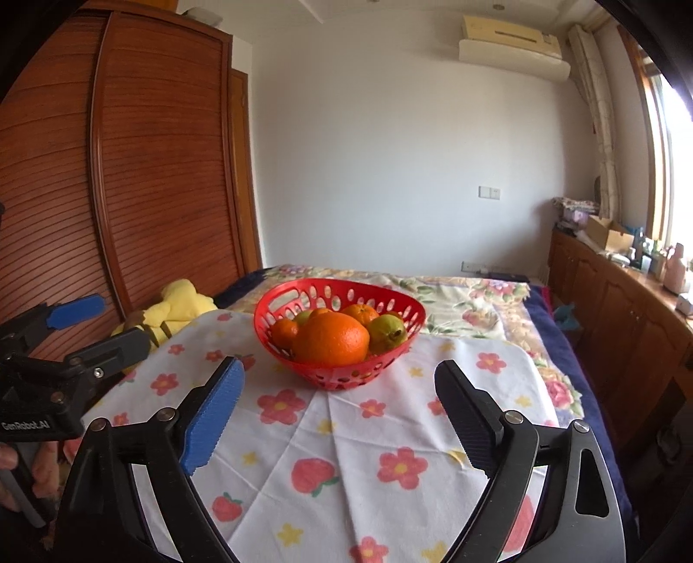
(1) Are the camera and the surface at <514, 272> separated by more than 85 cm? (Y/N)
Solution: Y.
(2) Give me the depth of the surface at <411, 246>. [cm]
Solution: 205 cm.
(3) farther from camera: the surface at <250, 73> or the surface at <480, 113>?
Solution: The surface at <250, 73>.
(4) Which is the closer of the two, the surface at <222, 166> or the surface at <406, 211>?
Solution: The surface at <222, 166>.
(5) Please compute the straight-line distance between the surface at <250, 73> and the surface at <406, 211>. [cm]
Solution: 191 cm.
